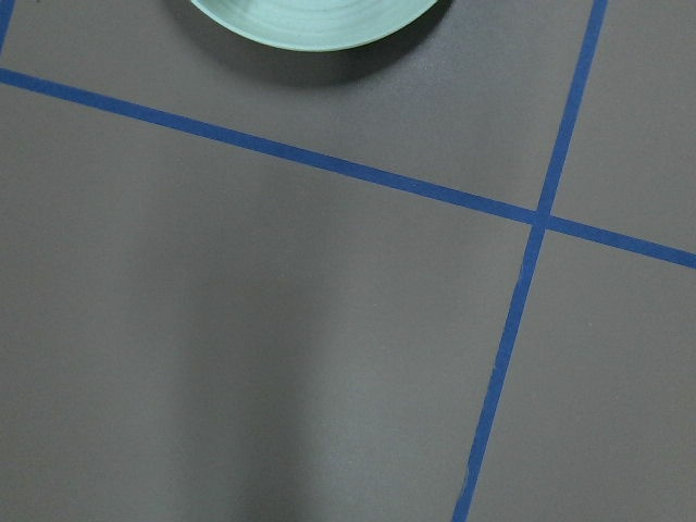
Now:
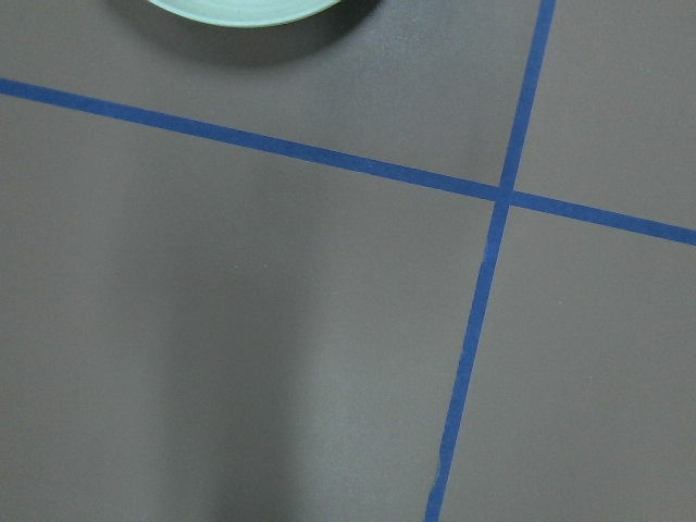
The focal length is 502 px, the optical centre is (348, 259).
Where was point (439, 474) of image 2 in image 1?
[466, 484]
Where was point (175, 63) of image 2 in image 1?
[236, 81]
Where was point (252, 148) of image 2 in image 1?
[304, 163]
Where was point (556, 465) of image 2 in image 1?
[579, 482]
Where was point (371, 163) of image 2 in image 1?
[415, 183]
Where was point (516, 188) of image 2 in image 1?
[552, 214]
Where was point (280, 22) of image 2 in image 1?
[339, 48]
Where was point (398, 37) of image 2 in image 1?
[447, 65]
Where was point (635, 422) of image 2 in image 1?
[658, 444]
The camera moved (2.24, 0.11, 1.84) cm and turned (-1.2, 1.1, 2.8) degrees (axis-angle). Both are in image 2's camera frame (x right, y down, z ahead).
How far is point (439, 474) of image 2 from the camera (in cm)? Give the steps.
Match in image 1: (466, 484)
Lens distortion: small
Without the rotation = (466, 484) rotated by (1.2, -1.1, -2.8) degrees = (465, 465)
Shift in x = 465 - 439 = 26 px
Pixels from centre = 465 - 348 = 117 px
Depth = (focal length · move right - pixels from centre · move ahead) / shift = (502 · 2.24 - 117 · 1.84) / 26 = (1124.48 - 215.28) / 26 = 909.2 / 26 = 35.0 cm
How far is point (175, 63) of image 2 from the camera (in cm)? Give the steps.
Match in image 1: (236, 81)
Lens distortion: small
Without the rotation = (236, 81) rotated by (1.2, -1.1, -2.8) degrees = (216, 74)
Shift in x = 216 - 175 = 41 px
Pixels from centre = 216 - 348 = -132 px
Depth = (focal length · move right - pixels from centre · move ahead) / shift = (502 · 2.24 - (-132) · 1.84) / 41 = (1124.48 - (-242.88)) / 41 = 1367.36 / 41 = 33.4 cm
